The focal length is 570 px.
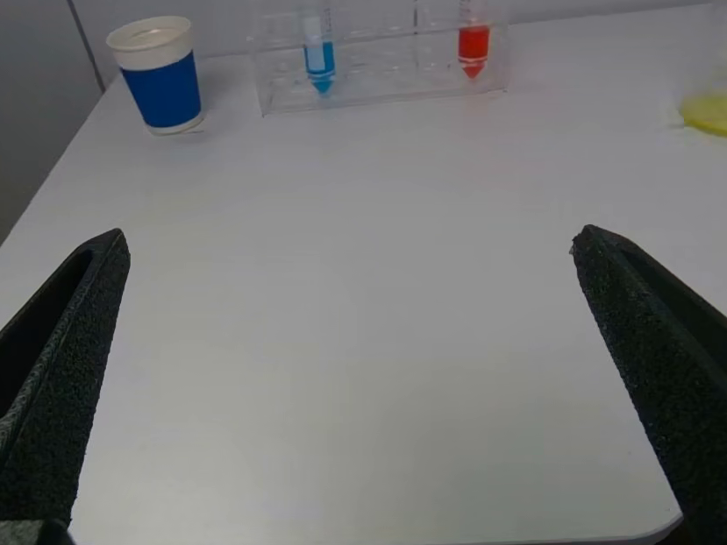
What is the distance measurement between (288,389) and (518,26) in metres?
0.548

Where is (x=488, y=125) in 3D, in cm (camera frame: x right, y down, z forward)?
(11.2, -13.4, 52.3)

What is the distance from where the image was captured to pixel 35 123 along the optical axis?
0.778m

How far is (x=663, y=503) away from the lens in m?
0.271

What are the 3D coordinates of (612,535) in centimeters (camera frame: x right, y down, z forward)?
(10.9, 11.7, 26.2)

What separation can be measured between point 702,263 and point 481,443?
20.2cm

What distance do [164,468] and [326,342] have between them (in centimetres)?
11.8

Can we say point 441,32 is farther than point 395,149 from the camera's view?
Yes

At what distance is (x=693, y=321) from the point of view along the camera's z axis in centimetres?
9.6

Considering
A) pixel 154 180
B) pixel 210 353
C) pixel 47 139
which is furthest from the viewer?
pixel 47 139

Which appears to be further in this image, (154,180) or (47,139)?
(47,139)

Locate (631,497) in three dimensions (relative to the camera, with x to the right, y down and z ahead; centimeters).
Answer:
(12.3, 10.4, 27.4)

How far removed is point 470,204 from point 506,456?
0.209 meters

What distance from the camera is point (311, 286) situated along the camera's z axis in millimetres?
388

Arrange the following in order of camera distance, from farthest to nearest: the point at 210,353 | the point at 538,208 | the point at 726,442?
the point at 538,208 > the point at 210,353 > the point at 726,442

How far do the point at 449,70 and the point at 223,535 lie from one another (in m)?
0.484

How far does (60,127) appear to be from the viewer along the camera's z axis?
784mm

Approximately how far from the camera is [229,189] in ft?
1.579

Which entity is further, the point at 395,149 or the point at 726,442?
the point at 395,149

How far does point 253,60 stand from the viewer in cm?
62.3

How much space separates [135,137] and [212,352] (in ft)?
1.038

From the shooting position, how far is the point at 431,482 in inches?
11.14

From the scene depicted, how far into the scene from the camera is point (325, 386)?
12.88 inches
